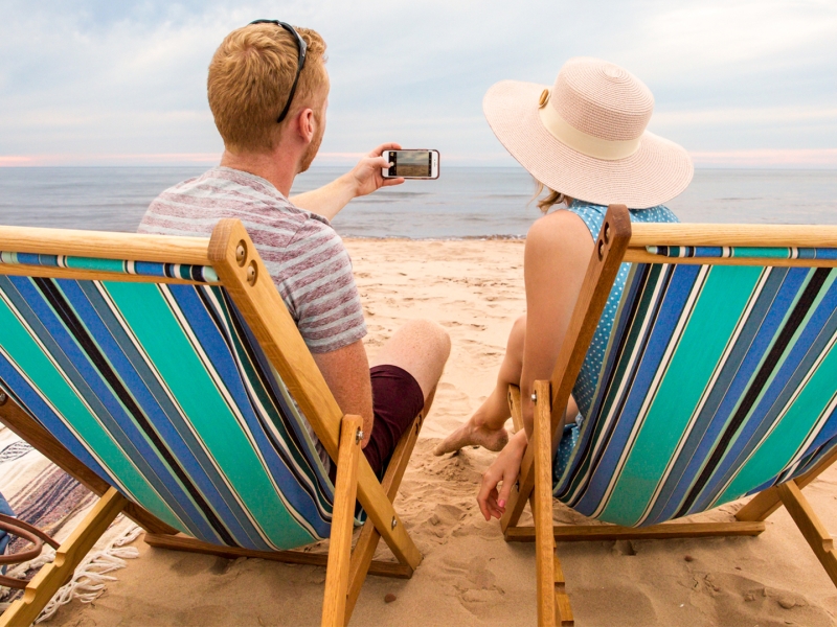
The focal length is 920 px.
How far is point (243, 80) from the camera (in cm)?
154.7
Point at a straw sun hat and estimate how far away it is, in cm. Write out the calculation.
Location: (589, 135)
Edges: (489, 91), (690, 181)
Apparent size = √((690 − 489)² + (181 − 91)²) = 220 px
Physical size ≈ 43.5 cm
Depth = focal length × physical size / apparent size = 920 × 43.5 / 220 = 181.9 cm
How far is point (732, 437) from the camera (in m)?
1.585
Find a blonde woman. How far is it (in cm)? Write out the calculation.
Location: (561, 242)
Edges: (501, 515), (608, 64)
Apparent size = √((608 − 501)² + (515 − 64)²) = 464 px
Physical size ≈ 91.3 cm
Depth = focal length × physical size / apparent size = 920 × 91.3 / 464 = 181.0 cm
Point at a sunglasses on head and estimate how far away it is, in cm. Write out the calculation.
Location: (298, 63)
Edges: (284, 22), (284, 118)
Apparent size = 118 − 22 = 96 px
Physical size ≈ 16.5 cm
Depth = focal length × physical size / apparent size = 920 × 16.5 / 96 = 158.1 cm
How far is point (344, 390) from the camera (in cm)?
157.5
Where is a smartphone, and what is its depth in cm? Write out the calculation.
Location: (411, 164)
Edges: (381, 170), (437, 164)
Apparent size = √((437 − 381)² + (170 − 164)²) = 56 px
Physical size ≈ 12.8 cm
Depth = focal length × physical size / apparent size = 920 × 12.8 / 56 = 210.3 cm
